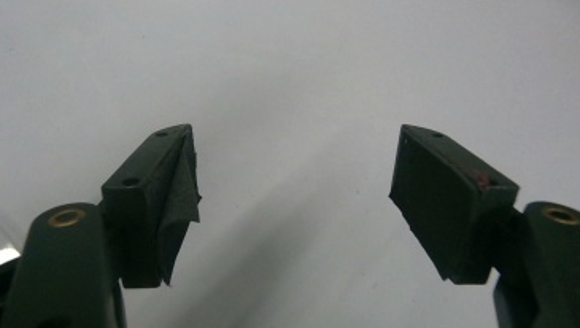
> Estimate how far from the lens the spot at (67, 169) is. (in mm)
About 129 mm.
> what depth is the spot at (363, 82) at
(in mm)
About 174 mm.
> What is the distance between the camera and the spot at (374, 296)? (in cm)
About 13.7 cm.
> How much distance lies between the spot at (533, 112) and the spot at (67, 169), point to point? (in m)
About 0.228 m.
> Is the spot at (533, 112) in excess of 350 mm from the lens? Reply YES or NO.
NO.
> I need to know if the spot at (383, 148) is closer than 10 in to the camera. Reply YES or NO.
YES.
